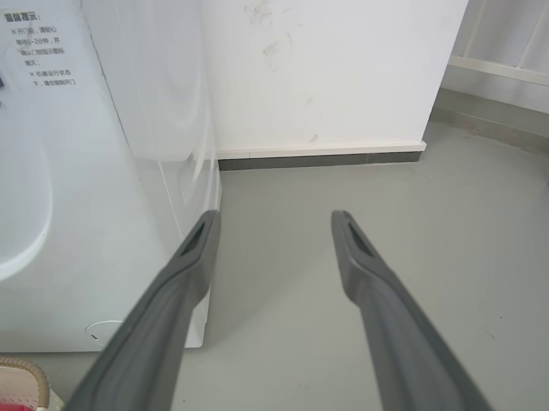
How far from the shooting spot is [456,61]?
49.37 inches

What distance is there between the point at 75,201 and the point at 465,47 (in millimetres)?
1569

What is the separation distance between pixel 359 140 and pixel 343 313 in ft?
1.80

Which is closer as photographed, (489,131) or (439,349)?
(439,349)

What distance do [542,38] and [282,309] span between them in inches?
57.46

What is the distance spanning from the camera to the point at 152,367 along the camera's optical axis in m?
0.06

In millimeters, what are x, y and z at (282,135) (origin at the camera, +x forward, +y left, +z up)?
(870, -23, 217)

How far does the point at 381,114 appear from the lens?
83.4 cm

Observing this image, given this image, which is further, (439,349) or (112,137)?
(112,137)

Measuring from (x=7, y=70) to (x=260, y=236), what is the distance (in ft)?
1.88

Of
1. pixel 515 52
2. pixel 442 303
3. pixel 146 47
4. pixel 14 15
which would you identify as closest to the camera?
pixel 14 15

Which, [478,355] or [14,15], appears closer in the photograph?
[14,15]

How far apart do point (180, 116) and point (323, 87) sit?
50.2 cm

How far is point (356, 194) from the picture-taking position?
83.7 centimetres

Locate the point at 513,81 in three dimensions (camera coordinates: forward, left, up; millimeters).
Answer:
(1276, -1107, 576)

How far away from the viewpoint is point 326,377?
18.52 inches

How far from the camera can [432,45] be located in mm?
714

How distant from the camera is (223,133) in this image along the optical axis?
861mm

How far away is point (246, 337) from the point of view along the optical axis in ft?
1.72

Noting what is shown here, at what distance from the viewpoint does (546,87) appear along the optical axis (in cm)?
122.3

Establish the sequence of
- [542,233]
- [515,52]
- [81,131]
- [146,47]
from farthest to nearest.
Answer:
[515,52]
[542,233]
[146,47]
[81,131]

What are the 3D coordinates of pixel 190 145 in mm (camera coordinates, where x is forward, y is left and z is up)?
(468, 141, 100)

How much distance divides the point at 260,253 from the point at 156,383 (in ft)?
2.03
